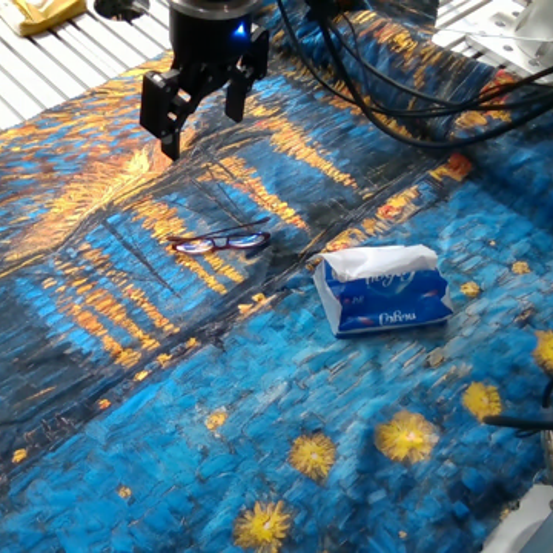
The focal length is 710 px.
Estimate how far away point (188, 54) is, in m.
0.629
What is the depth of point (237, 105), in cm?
74.2
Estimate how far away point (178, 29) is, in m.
0.619
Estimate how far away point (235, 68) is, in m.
0.676
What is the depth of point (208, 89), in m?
0.682
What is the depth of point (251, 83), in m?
0.722
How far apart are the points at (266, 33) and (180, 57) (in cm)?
10.3
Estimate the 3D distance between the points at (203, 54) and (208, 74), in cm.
3.2
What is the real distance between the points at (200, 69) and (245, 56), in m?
0.087
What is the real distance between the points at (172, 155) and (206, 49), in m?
0.126
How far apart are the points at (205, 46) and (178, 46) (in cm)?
2.7
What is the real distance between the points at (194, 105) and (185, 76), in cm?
3.4
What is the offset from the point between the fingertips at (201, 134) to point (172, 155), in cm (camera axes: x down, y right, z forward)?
2.7, -3.0, -2.7
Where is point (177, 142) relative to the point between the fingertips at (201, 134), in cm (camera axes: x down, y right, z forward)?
1.6, -2.5, -4.1
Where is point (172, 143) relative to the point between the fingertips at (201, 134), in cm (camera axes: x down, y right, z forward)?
1.7, -3.0, -3.9
